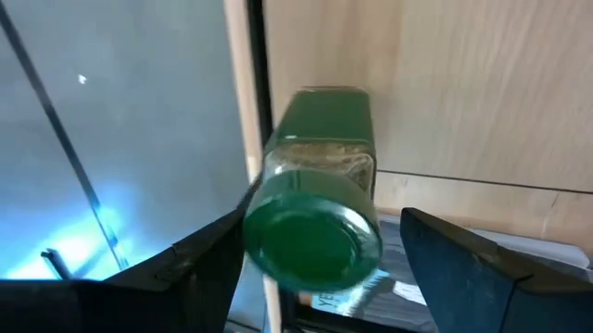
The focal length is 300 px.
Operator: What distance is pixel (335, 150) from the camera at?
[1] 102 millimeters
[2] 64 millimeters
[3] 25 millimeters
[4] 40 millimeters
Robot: 1
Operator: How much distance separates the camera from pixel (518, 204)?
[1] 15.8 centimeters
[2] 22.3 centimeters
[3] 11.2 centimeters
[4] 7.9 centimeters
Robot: 2
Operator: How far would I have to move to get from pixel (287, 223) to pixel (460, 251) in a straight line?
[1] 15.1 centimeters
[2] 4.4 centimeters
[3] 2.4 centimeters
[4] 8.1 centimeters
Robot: 2
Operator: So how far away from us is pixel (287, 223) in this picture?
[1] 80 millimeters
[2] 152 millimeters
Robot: 1
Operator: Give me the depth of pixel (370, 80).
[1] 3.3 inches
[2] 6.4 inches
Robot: 2
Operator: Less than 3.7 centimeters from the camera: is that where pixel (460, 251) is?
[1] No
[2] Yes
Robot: 1
